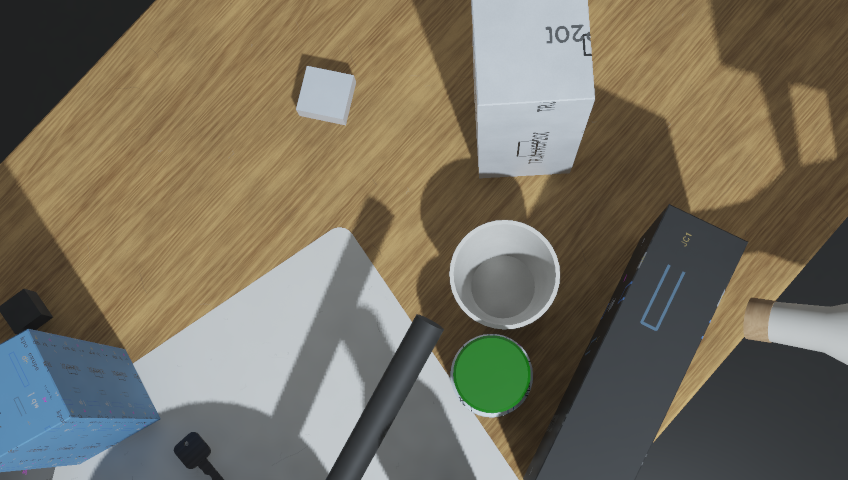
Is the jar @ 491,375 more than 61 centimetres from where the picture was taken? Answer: Yes
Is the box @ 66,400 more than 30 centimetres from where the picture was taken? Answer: Yes
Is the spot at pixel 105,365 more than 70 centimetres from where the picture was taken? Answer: Yes
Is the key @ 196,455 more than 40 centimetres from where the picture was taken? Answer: Yes
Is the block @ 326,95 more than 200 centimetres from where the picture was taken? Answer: No
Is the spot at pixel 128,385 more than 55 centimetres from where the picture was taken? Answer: Yes
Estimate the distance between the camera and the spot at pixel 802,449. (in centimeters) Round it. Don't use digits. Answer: One hundred seventy-six centimetres
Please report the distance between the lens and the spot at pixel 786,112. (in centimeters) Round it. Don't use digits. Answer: Ninety-five centimetres
